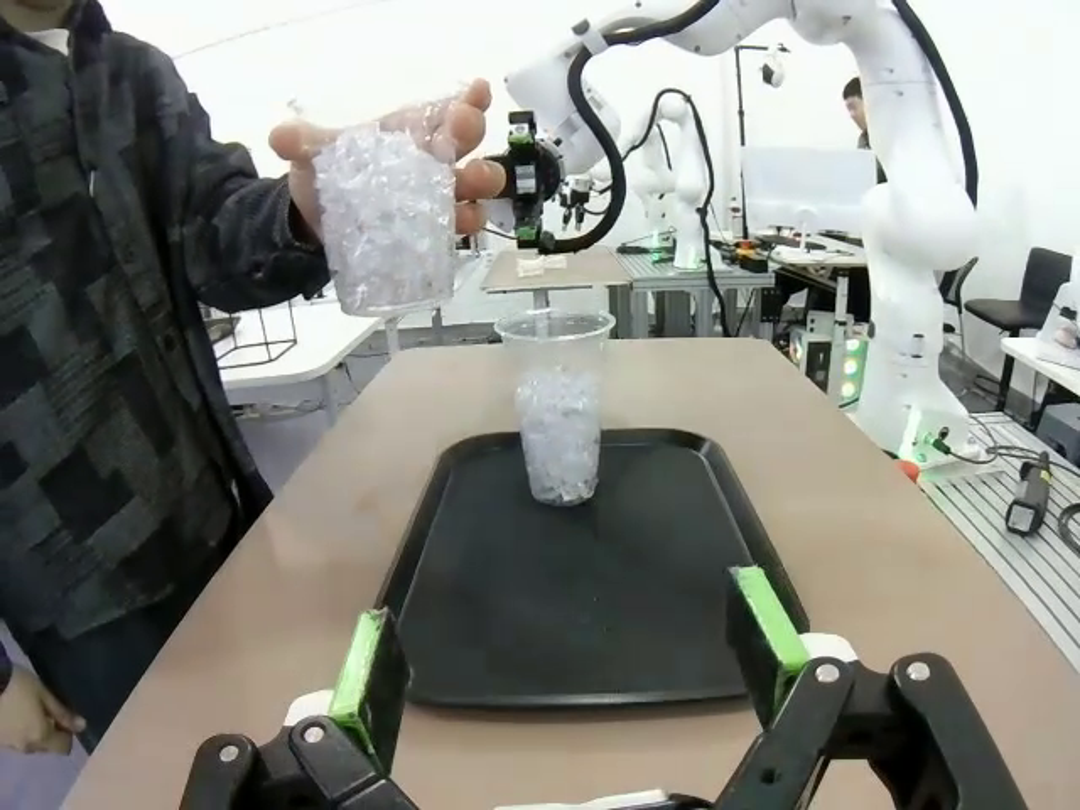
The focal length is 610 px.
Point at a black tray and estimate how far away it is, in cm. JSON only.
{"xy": [527, 603], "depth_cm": 38.8}
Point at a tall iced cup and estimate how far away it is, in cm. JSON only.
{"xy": [557, 345], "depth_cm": 42.4}
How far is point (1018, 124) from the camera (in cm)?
214.3
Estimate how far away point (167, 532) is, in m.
0.443
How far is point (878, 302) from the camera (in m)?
0.752
